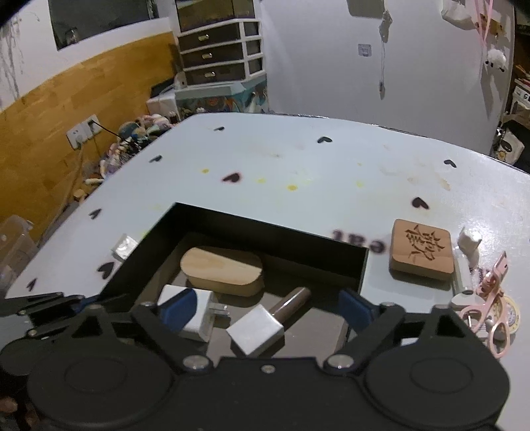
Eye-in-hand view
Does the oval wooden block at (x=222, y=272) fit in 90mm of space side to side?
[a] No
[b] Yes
b
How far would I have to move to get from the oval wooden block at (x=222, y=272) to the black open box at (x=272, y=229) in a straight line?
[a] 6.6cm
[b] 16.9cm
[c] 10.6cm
a
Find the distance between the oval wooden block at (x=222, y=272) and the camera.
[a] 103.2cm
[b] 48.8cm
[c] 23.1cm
c
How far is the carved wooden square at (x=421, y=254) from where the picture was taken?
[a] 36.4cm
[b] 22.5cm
b
